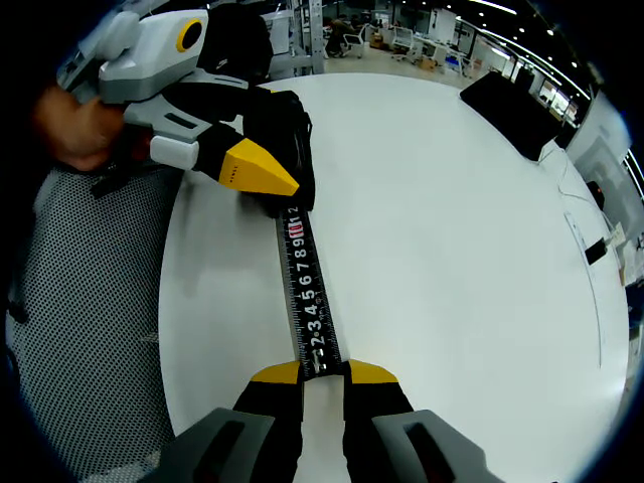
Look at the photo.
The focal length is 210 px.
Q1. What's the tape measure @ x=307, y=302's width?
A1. Approximately 2.3 centimeters.

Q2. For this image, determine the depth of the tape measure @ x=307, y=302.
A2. Approximately 12.0 centimeters.

